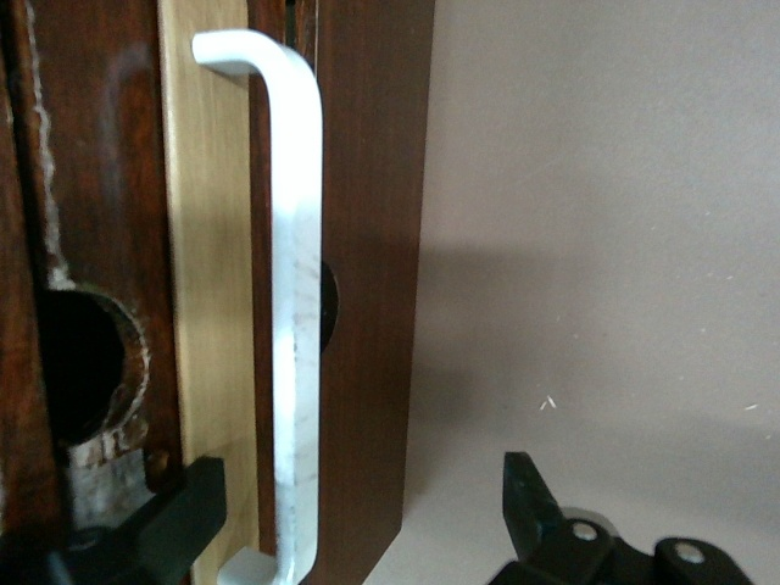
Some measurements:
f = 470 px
Lining my fingers up with the handle takes a sideways move of 1.2 in left.
